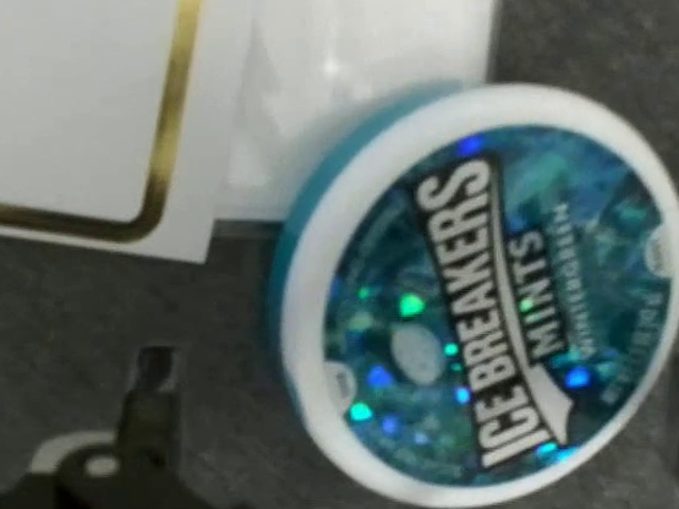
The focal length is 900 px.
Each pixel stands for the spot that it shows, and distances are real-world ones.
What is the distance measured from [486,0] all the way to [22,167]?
90 mm

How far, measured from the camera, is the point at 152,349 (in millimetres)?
148

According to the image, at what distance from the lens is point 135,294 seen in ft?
0.531

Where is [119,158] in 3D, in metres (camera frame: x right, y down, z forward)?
(-0.039, -0.017, 0.155)

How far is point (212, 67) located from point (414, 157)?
0.128 ft

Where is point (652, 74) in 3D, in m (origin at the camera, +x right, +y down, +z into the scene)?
(0.063, -0.036, 0.189)

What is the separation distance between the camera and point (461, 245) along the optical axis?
15.6cm

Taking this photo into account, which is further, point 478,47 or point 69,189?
point 478,47

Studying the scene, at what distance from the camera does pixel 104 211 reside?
15.6cm

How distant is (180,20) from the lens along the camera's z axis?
0.154m

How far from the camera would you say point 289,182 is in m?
0.166

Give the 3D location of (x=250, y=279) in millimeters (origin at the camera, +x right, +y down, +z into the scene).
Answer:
(-17, 5, 169)

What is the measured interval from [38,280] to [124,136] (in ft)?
0.098

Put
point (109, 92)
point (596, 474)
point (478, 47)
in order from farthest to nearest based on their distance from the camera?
point (596, 474)
point (478, 47)
point (109, 92)

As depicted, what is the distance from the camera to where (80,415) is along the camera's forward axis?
6.40 inches

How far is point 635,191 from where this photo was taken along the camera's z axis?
0.539 ft

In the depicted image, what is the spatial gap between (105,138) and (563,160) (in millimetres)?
79

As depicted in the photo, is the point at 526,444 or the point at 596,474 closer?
the point at 526,444

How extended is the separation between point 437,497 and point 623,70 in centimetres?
9.2

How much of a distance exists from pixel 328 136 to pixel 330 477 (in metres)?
0.069

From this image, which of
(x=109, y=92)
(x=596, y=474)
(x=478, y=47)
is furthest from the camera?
(x=596, y=474)

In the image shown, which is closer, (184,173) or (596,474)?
(184,173)

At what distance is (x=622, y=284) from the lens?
0.551ft
